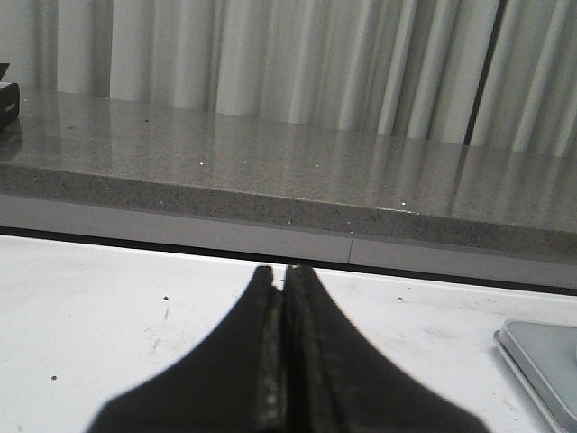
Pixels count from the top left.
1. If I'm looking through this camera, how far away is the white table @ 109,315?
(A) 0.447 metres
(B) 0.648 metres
A
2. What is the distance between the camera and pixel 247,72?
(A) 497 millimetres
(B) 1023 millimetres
B
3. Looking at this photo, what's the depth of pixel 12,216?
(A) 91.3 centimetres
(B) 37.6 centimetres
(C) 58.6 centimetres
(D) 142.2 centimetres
C
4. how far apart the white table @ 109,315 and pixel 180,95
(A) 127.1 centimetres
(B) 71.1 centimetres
B
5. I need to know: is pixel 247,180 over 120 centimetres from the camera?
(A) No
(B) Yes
A
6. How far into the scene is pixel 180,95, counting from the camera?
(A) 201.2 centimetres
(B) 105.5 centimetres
B
